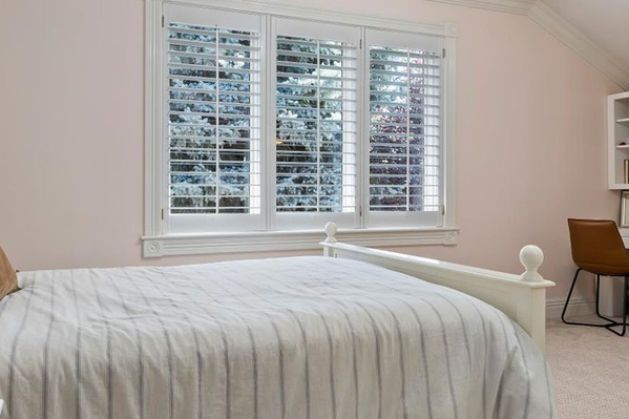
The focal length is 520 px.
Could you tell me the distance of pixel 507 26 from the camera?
4.45m

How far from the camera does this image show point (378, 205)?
3.89 m

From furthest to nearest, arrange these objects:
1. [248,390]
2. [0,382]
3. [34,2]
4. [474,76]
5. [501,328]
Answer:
1. [474,76]
2. [34,2]
3. [501,328]
4. [248,390]
5. [0,382]

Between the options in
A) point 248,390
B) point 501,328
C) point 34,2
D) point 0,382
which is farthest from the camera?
point 34,2

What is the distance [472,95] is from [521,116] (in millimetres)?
532

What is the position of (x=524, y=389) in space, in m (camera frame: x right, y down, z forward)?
(0.63, 0.55, 1.66)

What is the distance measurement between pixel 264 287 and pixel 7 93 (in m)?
2.00

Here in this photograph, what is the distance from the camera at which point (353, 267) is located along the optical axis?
2.40m

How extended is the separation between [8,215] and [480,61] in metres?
3.59

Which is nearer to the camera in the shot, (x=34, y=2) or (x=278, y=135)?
(x=34, y=2)

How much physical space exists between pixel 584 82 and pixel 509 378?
12.9 feet

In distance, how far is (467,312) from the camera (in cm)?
171

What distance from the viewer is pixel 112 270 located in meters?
2.35

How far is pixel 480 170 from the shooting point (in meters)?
4.31

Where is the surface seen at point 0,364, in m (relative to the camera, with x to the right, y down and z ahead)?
(-0.72, 0.36, 1.13)

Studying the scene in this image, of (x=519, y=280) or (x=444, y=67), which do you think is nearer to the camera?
(x=519, y=280)

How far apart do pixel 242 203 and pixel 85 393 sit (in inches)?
90.1

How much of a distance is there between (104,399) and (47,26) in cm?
251

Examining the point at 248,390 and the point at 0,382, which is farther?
the point at 248,390

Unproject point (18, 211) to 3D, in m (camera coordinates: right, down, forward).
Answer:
(-1.69, 0.01, 2.82)

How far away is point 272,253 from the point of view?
3.50m

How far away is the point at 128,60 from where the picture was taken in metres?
3.09

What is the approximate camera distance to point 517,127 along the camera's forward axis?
4.48 m
